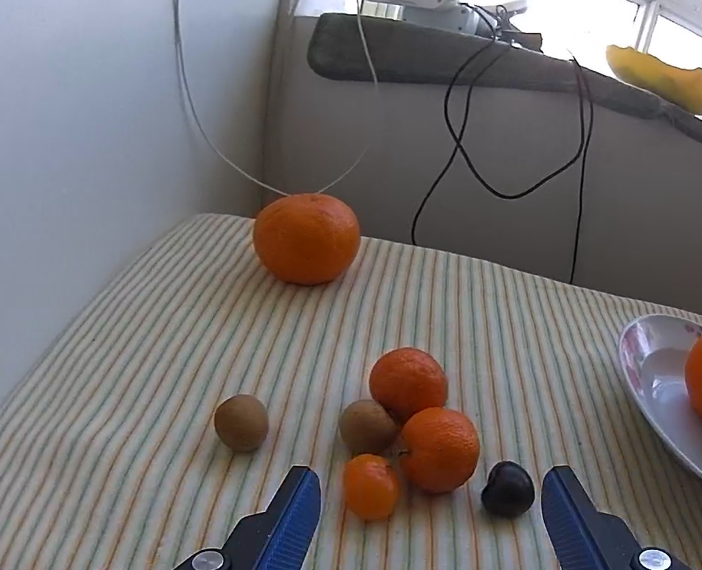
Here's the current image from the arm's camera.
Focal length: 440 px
> Distance of point (546, 293) from the lens? Give it in inches. Tell me briefly.
The distance from the camera to point (546, 293) is 12.8 in.
> Camera distance of point (599, 372)? Give it in inches. Tell me briefly.
The photo places point (599, 372) at a depth of 9.8 in.
> How far do you reckon point (62, 358) is from point (583, 130)? Give it in inches. Use a full sentence.
The vector from point (62, 358) to point (583, 130) has a length of 20.4 in.
> Any idea how far point (184, 172) is from point (504, 276)? Give it in inches. Use a full sentence.
The segment joining point (184, 172) and point (504, 276) has a length of 11.4 in.
> What's the distance to point (504, 276) from the camera position? Give it in inches. Tell me briefly.
Measured from the camera, point (504, 276) is 13.2 in away.
